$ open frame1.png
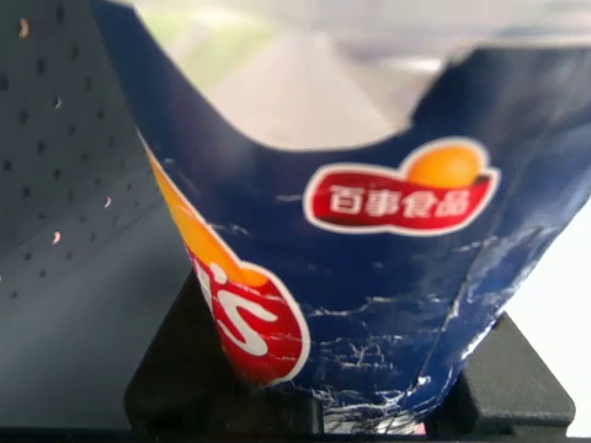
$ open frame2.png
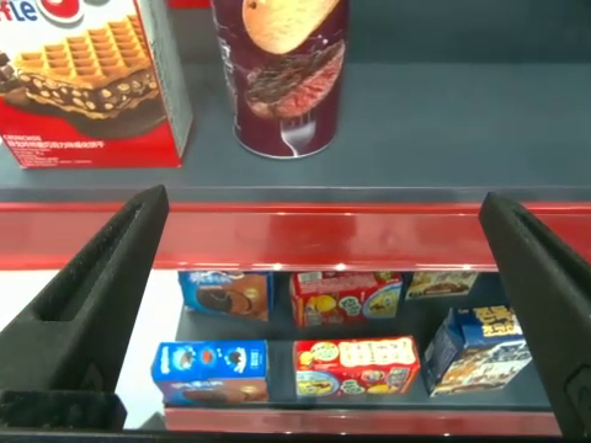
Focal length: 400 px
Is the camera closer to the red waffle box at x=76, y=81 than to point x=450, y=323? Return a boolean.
true

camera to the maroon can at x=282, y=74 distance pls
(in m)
approx. 0.193 m

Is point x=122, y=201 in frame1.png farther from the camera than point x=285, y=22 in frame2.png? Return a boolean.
true

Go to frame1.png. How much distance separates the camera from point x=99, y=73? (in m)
approx. 0.290 m

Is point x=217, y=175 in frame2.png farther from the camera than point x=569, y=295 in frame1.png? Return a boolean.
false

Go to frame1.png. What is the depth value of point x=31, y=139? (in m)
approx. 0.272 m

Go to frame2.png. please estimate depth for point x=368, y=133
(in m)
approx. 0.245 m

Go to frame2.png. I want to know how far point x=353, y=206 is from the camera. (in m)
approx. 0.211 m

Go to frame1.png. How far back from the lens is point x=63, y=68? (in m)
approx. 0.268 m

